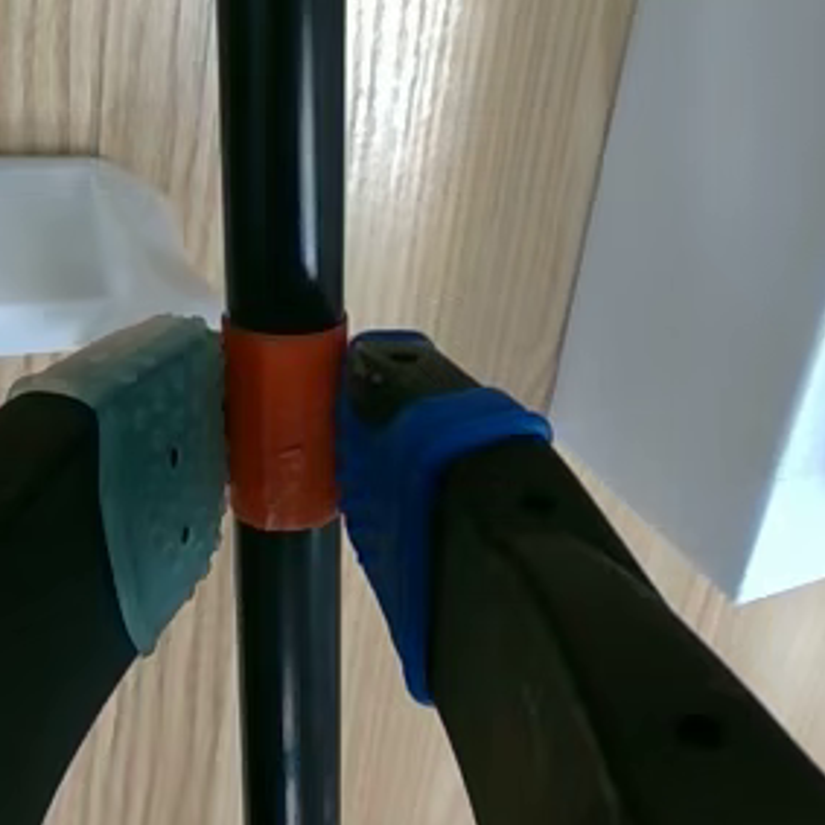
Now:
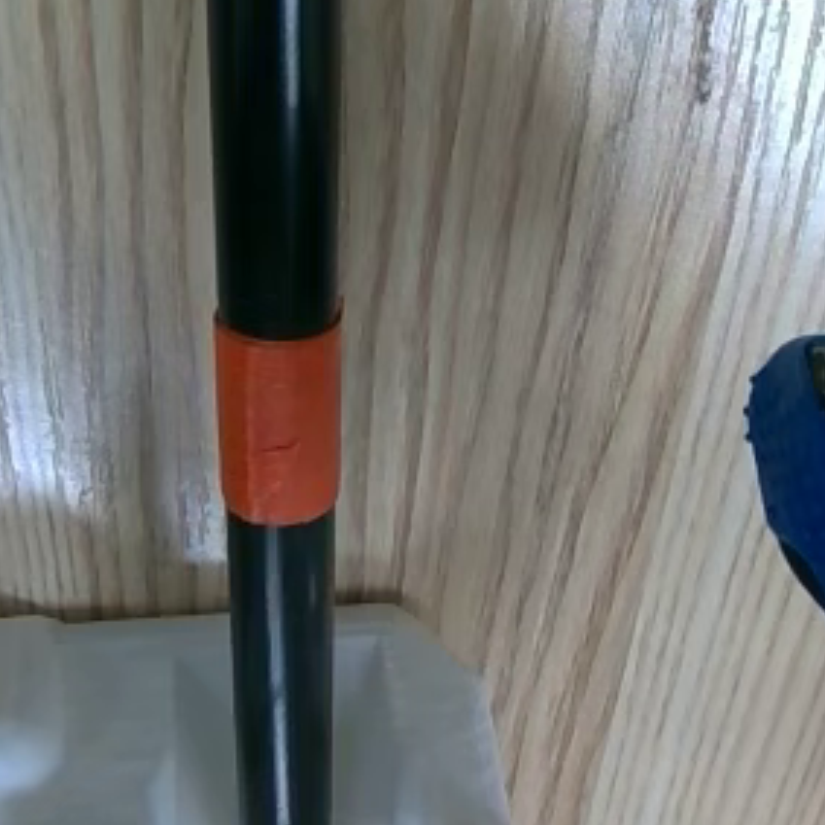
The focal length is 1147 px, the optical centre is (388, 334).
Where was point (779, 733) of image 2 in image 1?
[384, 313]
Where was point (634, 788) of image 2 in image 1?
hidden
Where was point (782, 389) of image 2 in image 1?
on the gripper
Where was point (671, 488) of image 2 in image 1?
hidden
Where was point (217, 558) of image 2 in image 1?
out of view
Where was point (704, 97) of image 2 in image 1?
out of view
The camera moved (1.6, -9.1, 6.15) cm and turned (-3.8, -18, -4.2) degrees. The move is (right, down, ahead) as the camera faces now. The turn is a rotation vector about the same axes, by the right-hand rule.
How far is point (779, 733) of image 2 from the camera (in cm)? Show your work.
Same point in image 1: (384, 313)
Lens distortion: small
With the camera's turn undone = (384, 313) rotated by (3.8, 18, 4.2) degrees = (761, 247)
Shift in y = 247 - 733 = -486 px
Pixels from centre = 247 - 334 = -87 px
Depth = (focal length * move down - pixels from centre * move ahead) / shift = (1147 * (-9.1) - (-87) * 6.15) / (-486) = (-10437.7 - (-535.05)) / (-486) = -9902.65 / (-486) = 20.4 cm
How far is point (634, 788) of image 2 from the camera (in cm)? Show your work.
Same point in image 1: hidden, so can't triangulate
Depth by eye ≈ 20.4 cm
